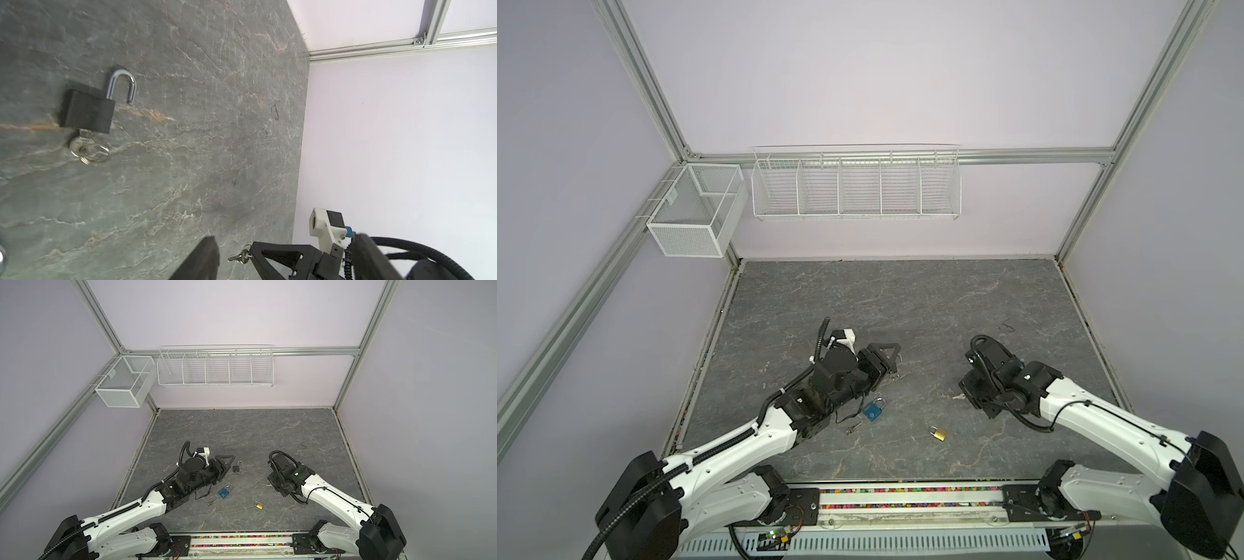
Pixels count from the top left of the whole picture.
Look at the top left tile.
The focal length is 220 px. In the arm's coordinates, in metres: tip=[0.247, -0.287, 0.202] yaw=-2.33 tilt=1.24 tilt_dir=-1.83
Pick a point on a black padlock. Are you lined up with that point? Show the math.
Black padlock: at (87, 111)
Spot straight below the gripper: (42, 199)
Offset right in the image ~ 0.022 m
Offset up in the image ~ 0.061 m
Image right, in the arm's axes = (cos(yaw), sin(yaw)) = (cos(-2.33), sin(-2.33)) = (-0.688, -0.725)
Image up, in the arm's axes = (-sin(yaw), cos(yaw)) = (0.725, -0.688)
Move = offset right * image right + offset up * image up = 0.022 * (-0.688, -0.725) + 0.061 * (0.725, -0.688) = (0.029, -0.058) m
New position = tip + move = (0.247, -0.287) + (0.029, -0.058) = (0.276, -0.345) m
Length of the move = sqrt(0.029**2 + (-0.058)**2) = 0.065 m
Lined up (within 0.02 m)? 0.065 >= 0.02, so no
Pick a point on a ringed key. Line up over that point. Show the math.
Ringed key: at (84, 148)
Spot straight below the gripper: (42, 199)
Offset right in the image ~ 0.025 m
Offset up in the image ~ 0.033 m
Image right, in the arm's axes = (cos(yaw), sin(yaw)) = (cos(-2.33), sin(-2.33)) = (-0.688, -0.725)
Image up, in the arm's axes = (-sin(yaw), cos(yaw)) = (0.725, -0.688)
Move = offset right * image right + offset up * image up = 0.025 * (-0.688, -0.725) + 0.033 * (0.725, -0.688) = (0.007, -0.041) m
New position = tip + move = (0.247, -0.287) + (0.007, -0.041) = (0.254, -0.328) m
Length of the move = sqrt(0.007**2 + (-0.041)**2) = 0.042 m
Lined up to begin with (within 0.02 m)? 0.042 >= 0.02, so no
